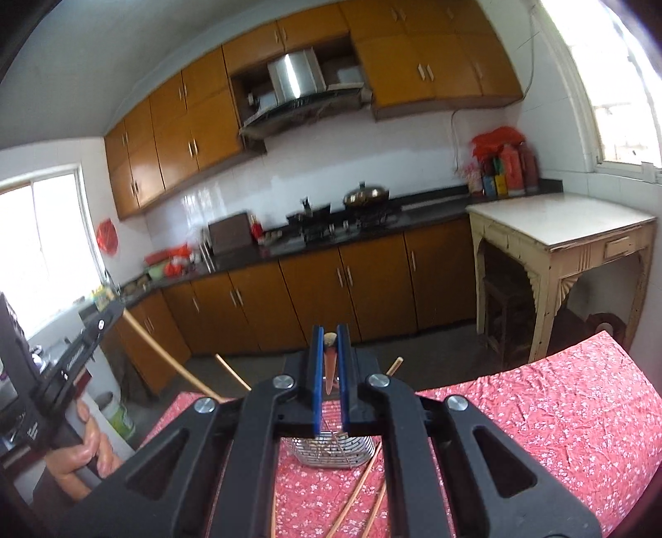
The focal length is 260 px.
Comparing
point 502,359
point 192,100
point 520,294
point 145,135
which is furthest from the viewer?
point 145,135

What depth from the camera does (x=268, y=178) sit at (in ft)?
6.223

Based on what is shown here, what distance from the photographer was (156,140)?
4.980 ft

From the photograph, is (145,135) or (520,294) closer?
(520,294)

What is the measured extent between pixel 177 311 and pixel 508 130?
9.653ft

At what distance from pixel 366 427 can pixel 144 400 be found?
2.249 meters

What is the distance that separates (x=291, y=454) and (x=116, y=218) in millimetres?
2619

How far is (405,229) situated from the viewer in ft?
4.373

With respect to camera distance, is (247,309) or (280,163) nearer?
(247,309)

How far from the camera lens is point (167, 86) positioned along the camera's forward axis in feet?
4.408

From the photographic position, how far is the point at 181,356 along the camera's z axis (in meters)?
1.817

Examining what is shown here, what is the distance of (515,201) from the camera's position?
3.538 feet

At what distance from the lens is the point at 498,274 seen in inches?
44.57

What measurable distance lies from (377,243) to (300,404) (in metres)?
1.351

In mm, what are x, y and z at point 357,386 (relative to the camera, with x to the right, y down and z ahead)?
(9, 39, 79)

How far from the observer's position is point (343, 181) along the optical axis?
5.973 feet

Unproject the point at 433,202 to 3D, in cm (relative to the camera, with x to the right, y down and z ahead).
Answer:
(77.4, -50.3, 174.9)

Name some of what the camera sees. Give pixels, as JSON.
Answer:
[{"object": "white bin", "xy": [115, 414]}]
